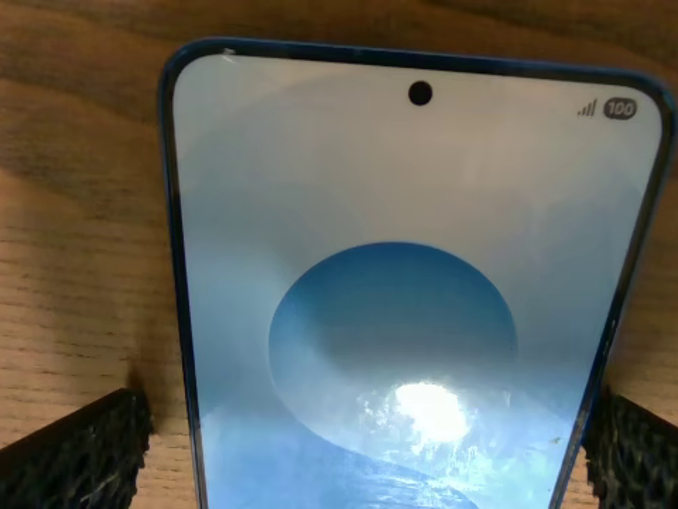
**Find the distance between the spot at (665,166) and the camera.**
approx. 7.3 centimetres

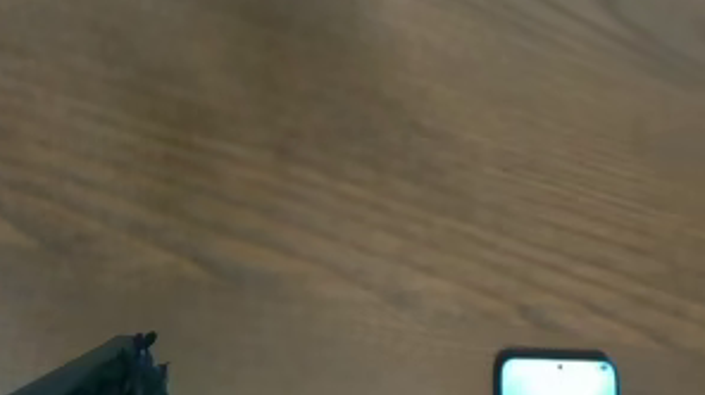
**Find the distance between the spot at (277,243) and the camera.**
approx. 41.0 centimetres

